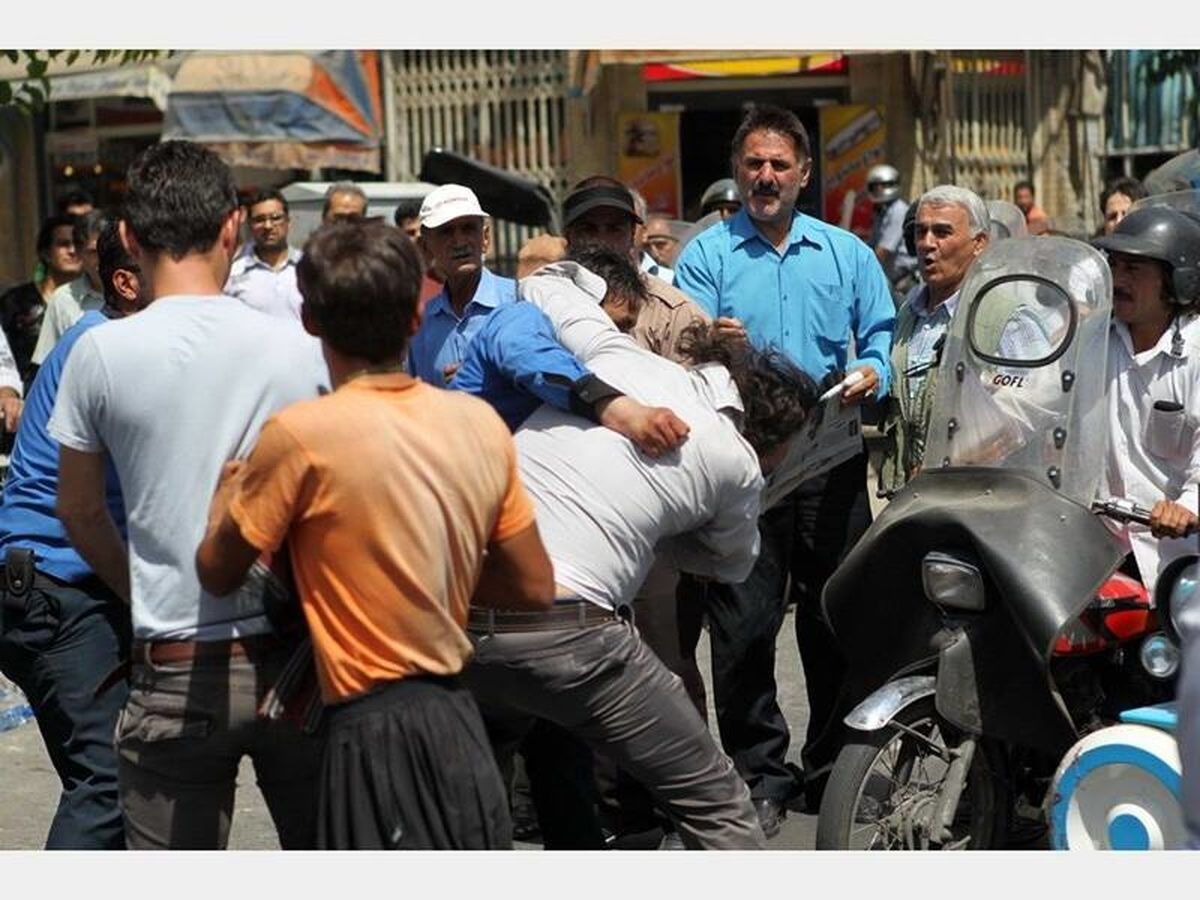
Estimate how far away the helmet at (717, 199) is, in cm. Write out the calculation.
Edges: (700, 199), (739, 199)
Actual size ~ 20.0 cm
Size in pixels = 739 - 700 = 39 px
Focal length ~ 2230 px
Depth = focal length * actual size / size in pixels = 2230 * 20.0 / 39 = 1143.6 cm
